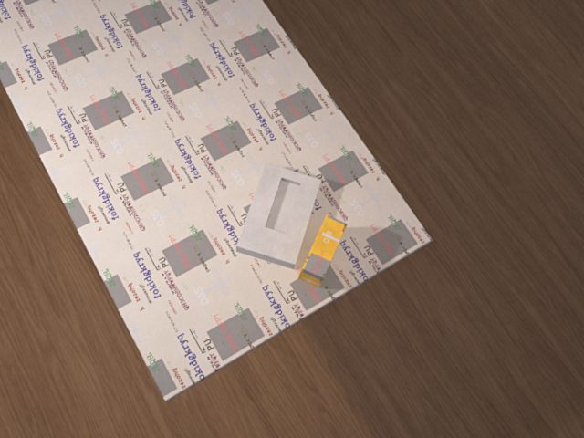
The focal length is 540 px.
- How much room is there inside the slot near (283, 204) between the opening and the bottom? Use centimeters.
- 1.5cm
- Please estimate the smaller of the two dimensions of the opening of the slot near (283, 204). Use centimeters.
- 4.6cm
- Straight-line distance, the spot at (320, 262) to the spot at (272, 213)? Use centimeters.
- 17.3cm
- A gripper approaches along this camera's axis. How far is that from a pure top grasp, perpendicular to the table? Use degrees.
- 21°
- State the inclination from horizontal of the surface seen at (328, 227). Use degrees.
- 0°
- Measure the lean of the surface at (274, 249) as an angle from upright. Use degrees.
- 90°
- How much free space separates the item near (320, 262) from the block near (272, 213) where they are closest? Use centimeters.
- 1.6cm
